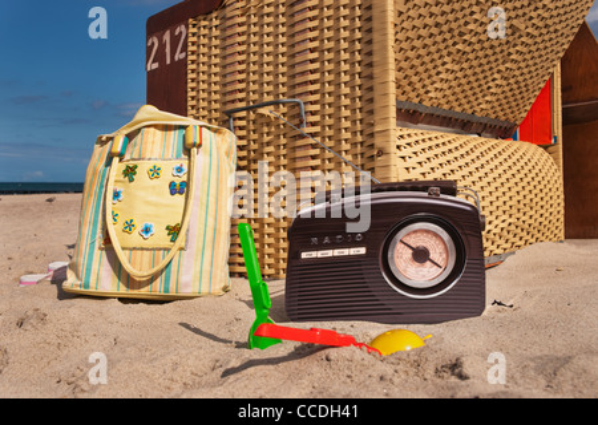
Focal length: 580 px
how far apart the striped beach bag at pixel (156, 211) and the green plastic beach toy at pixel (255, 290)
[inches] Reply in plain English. The straight-line distance between the striped beach bag at pixel (156, 211) and the green plastic beach toy at pixel (255, 290) is 16 in.
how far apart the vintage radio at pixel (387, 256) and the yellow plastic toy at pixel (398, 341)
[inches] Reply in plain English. The straight-line distance between the vintage radio at pixel (387, 256) and the yellow plastic toy at pixel (398, 341) is 6 in.
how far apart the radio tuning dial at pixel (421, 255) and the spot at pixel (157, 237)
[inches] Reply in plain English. The straight-line distance between the radio tuning dial at pixel (421, 255) and the spot at pixel (157, 237) is 20 in.
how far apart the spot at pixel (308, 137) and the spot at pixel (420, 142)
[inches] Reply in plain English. The straight-line distance between the spot at pixel (308, 137) and the spot at pixel (420, 142) is 9 in.
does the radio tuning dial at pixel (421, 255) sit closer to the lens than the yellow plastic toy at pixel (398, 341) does No.
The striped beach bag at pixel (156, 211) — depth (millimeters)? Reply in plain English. The estimated depth of the striped beach bag at pixel (156, 211) from the camera is 1087 mm.
